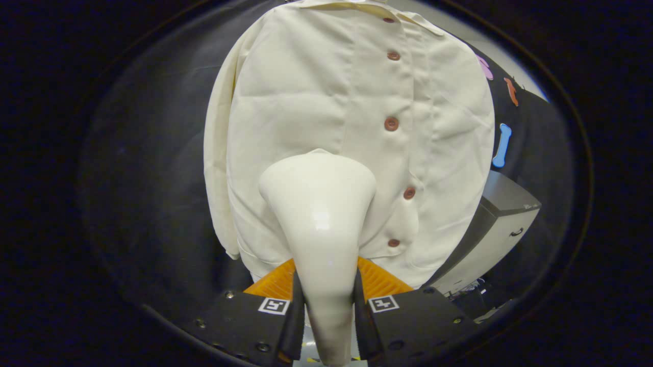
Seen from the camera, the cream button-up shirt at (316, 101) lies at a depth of 13.9 cm.
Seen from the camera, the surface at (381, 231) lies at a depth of 18.6 cm.
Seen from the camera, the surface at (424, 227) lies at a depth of 18.9 cm.
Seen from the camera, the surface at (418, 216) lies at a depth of 18.1 cm.
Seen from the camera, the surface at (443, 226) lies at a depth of 18.8 cm.
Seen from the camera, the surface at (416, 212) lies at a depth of 17.7 cm.
